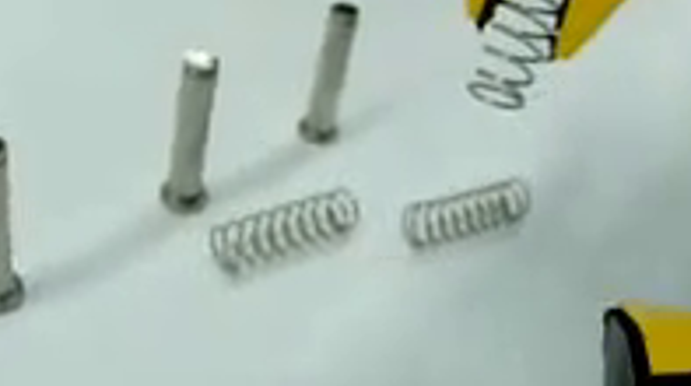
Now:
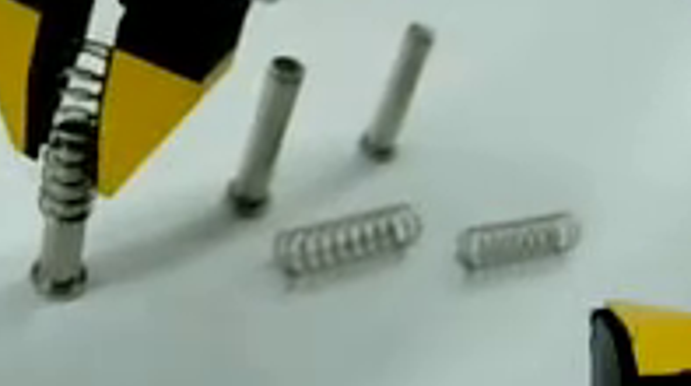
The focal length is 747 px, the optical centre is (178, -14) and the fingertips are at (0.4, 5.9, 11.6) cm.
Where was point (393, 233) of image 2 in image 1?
[333, 218]
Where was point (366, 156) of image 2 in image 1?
[302, 140]
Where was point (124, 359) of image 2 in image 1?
[71, 365]
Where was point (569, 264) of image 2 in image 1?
[522, 232]
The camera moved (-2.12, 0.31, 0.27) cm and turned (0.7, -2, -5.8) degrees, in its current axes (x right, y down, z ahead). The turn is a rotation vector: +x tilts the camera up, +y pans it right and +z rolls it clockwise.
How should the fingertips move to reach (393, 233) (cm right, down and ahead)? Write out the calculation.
In image 1: (333, 218)
Lens distortion: too large to triangulate
Depth by eye: about 24.7 cm
Right of the camera: about 7.7 cm
Down from the camera: about 8.8 cm
Offset = (right, down, depth) - fingertips = (7.7, 8.8, 24.7) - (0.4, 5.9, 11.6) = (7.3, 2.9, 13.1) cm
Between the fingers? no
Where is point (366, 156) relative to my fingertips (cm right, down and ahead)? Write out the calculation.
In image 1: (302, 140)
Lens distortion: too large to triangulate
Depth by eye: about 29.9 cm
Right of the camera: about 7.9 cm
Down from the camera: about 7.1 cm
Offset = (right, down, depth) - fingertips = (7.9, 7.1, 29.9) - (0.4, 5.9, 11.6) = (7.5, 1.2, 18.3) cm
Between the fingers? no
